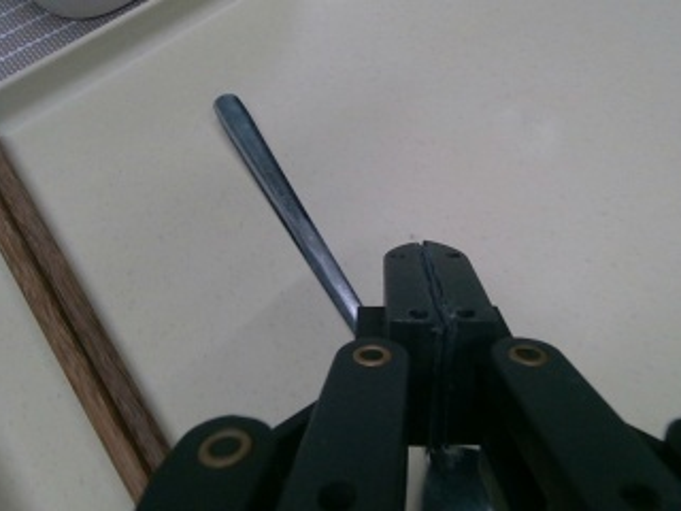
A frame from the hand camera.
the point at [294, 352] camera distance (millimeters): 131
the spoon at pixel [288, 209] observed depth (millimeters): 151
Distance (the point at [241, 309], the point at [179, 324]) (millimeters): 18
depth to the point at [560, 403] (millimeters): 59
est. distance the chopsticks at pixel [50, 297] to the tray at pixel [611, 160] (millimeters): 183
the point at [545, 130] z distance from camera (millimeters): 157
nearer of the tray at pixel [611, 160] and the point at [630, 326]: point at [630, 326]
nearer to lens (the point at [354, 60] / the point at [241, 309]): point at [241, 309]
